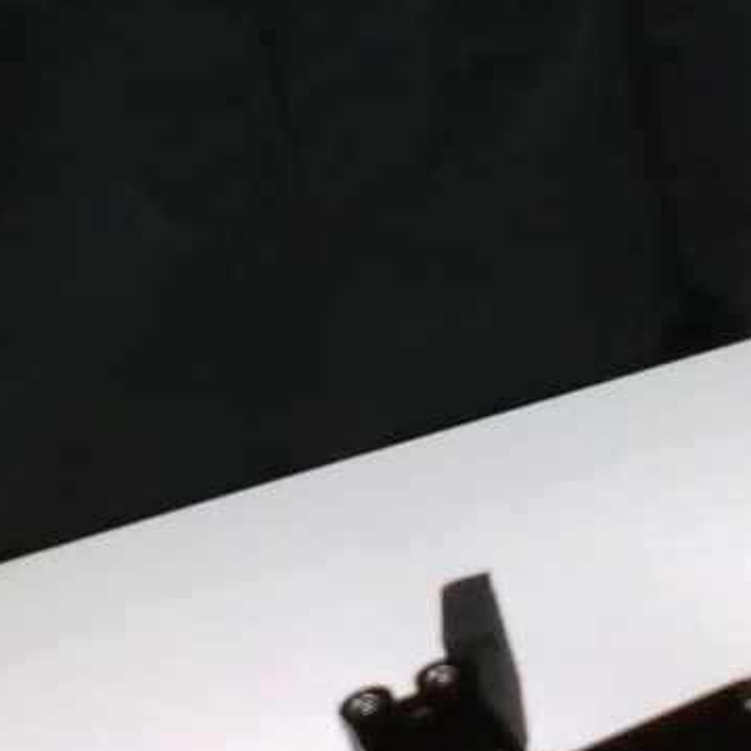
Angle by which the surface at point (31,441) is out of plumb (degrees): 7
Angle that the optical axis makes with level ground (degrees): 16
